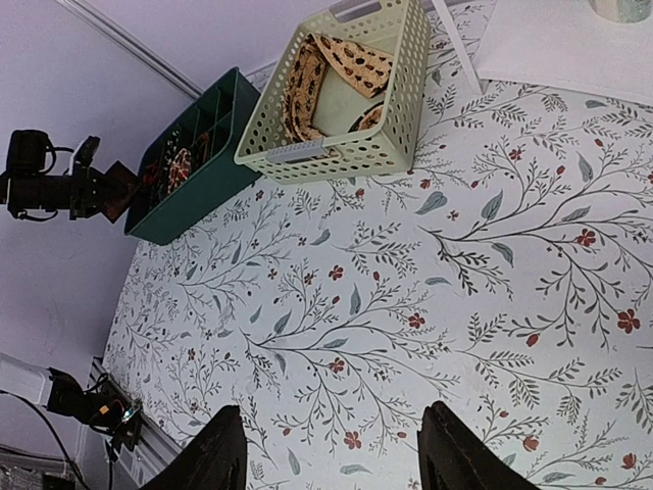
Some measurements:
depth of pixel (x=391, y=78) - 12.0 inches
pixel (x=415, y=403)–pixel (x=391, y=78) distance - 11.6 inches
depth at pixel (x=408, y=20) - 13.8 inches
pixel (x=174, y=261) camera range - 22.6 inches
